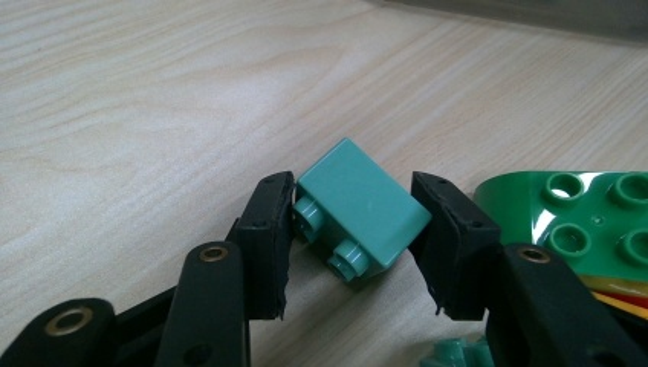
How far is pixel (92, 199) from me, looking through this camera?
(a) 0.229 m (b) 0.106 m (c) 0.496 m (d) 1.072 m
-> b
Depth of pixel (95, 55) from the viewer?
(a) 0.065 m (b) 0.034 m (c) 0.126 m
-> c
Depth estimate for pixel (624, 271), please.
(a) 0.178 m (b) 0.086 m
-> b
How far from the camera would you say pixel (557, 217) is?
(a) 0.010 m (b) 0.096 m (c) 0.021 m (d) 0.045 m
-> b
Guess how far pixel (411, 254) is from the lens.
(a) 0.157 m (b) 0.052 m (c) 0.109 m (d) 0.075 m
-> c
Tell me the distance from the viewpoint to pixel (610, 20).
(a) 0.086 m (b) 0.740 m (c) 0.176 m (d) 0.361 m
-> c
